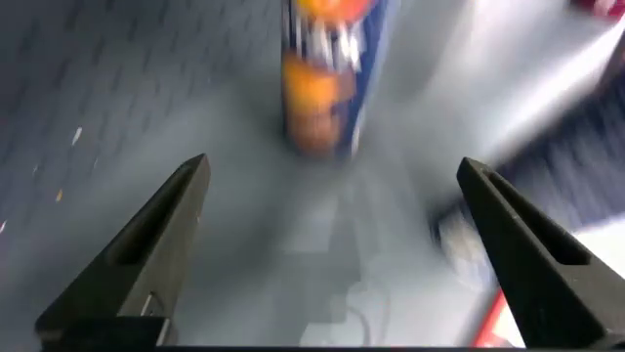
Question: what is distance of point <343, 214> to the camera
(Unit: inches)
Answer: 9.5

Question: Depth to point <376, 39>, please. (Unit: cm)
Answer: 17.4

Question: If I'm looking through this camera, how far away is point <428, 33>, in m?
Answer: 0.328

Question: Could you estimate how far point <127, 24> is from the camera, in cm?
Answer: 21.5

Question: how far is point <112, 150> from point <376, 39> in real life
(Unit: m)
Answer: 0.221

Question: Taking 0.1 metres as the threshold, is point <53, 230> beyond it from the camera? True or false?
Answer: true

